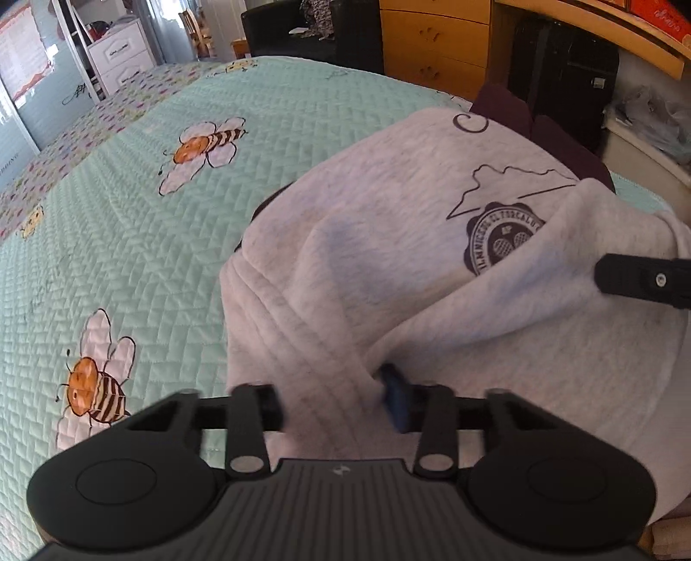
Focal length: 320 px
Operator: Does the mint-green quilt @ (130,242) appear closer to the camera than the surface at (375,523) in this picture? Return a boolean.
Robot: False
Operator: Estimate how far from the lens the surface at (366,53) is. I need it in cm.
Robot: About 90.0 cm
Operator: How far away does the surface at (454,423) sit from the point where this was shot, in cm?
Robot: About 7.5 cm
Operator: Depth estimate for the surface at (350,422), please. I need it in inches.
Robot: About 4.6 in
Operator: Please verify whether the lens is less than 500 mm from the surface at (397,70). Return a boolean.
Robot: False
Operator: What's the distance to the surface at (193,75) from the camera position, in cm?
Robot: About 65.9 cm
